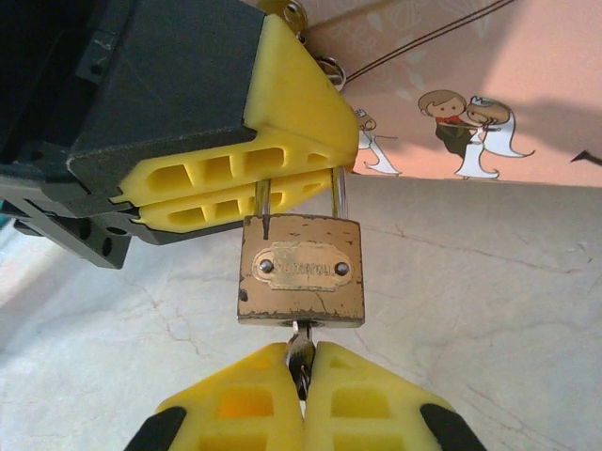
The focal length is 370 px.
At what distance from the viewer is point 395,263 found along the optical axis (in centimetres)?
15.7

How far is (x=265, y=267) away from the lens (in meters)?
0.084

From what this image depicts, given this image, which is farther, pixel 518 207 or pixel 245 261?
pixel 518 207

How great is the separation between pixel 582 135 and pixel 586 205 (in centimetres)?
4.9

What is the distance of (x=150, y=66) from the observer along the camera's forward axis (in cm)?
8.4

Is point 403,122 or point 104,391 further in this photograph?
point 104,391

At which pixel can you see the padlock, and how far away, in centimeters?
[301, 271], 8.5 centimeters

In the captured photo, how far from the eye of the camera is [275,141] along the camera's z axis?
0.294 ft

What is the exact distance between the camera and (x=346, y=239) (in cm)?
8.9

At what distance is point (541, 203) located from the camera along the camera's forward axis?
140 mm

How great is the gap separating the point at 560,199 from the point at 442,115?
64mm

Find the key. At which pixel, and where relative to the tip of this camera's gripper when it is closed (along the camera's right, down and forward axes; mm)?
(301, 349), offset (0, -7, -9)

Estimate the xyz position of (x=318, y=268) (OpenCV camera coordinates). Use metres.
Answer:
(0.005, 0.010, 0.085)

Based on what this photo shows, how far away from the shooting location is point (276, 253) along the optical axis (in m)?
0.086

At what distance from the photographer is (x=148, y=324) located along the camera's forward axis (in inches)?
8.40

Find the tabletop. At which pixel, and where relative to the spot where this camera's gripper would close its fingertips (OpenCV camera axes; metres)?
(470, 282), offset (0.064, -0.014, 0.045)

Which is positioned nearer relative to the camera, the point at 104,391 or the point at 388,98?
the point at 388,98

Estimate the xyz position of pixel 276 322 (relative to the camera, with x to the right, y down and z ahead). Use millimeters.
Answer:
(-5, 23, 87)

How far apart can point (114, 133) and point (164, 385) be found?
0.148 m

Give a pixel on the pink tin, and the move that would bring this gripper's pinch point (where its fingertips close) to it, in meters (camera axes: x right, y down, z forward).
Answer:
(489, 85), offset (0.050, -0.073, 0.004)

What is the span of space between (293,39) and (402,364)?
113mm
